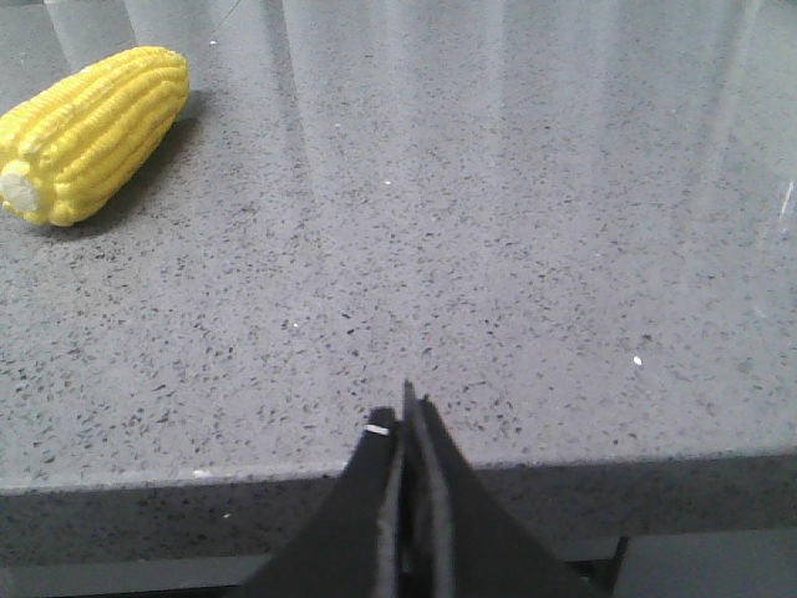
Could you tell me how far to the left or right the corn at x=76, y=142 is from the fingers?
(A) left: 13.6 cm (B) right: 13.6 cm
(A) left: 13.6 cm
Along the approach direction, how far must the gripper still advance to reach the corn at x=76, y=142?
(A) 33.6 cm (B) 16.2 cm (C) 7.8 cm
(B) 16.2 cm
